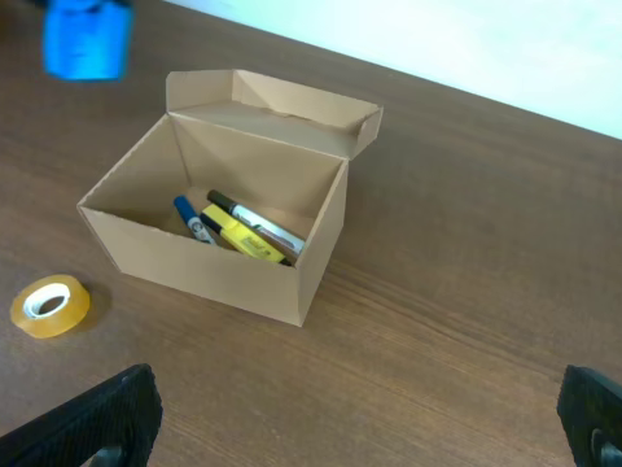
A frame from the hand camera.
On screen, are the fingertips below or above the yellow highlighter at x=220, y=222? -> below
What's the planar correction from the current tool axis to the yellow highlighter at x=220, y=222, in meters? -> left by 0.154 meters and down by 0.106 meters
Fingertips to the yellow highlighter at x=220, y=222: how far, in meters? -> 0.387 meters
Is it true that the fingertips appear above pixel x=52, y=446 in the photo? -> yes
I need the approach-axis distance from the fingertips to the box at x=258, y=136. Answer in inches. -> 13.3 inches
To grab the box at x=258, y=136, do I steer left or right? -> left
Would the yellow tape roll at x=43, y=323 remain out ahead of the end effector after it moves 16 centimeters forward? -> yes
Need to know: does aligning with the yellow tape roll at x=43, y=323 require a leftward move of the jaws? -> yes
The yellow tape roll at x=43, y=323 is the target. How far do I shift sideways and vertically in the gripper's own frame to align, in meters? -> left by 0.280 meters and down by 0.152 meters
